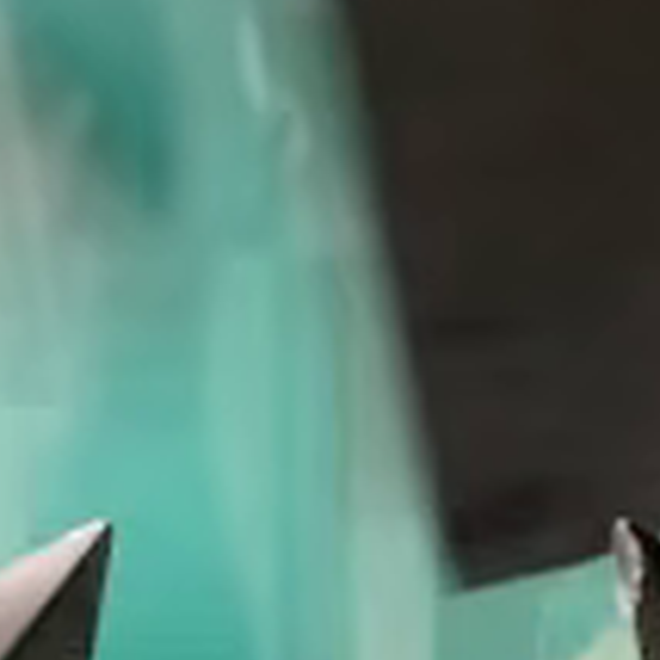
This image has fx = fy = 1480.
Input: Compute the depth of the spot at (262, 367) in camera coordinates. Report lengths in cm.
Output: Approx. 22.2 centimetres.
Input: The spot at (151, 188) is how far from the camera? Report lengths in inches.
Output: Approx. 8.0 inches.
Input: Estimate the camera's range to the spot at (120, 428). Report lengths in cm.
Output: Approx. 22.7 centimetres.
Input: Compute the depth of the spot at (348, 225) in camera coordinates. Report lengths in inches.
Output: Approx. 8.2 inches.
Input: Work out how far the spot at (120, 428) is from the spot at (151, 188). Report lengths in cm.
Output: Approx. 4.3 centimetres.
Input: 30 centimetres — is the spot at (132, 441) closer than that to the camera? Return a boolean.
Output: True
